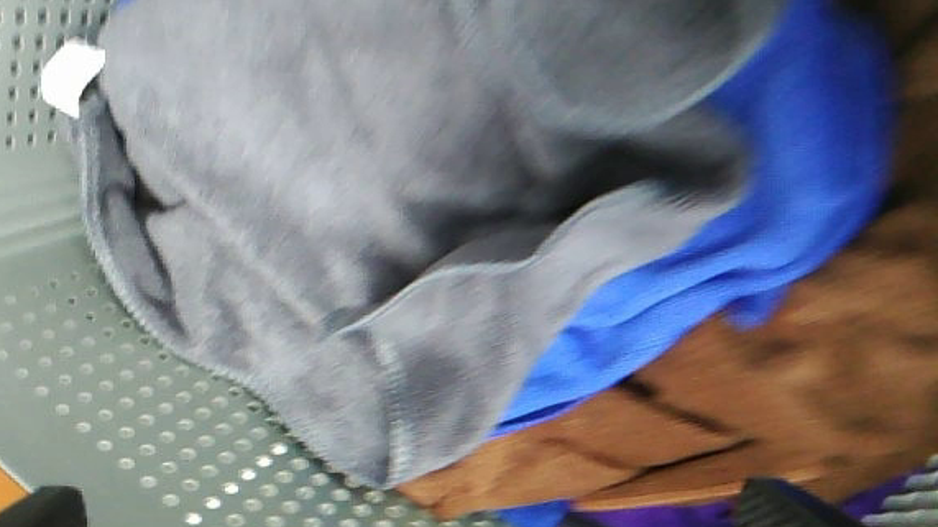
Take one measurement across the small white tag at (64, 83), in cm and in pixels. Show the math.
Real size ≈ 2.8 cm
Opposite edges: (53, 107), (86, 41)
Size in the image = √((86 - 53)² + (107 - 41)²) = 74 px
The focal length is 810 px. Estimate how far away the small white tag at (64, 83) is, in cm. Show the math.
Distance = focal length × real size / size in the image = 810 × 2.8 / 74 = 30.6 cm
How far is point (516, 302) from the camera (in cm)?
26.2
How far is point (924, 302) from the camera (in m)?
0.22
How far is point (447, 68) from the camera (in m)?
0.24
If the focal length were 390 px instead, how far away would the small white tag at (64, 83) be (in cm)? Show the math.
Distance = focal length × real size / size in the image = 390 × 2.8 / 74 = 14.8 cm
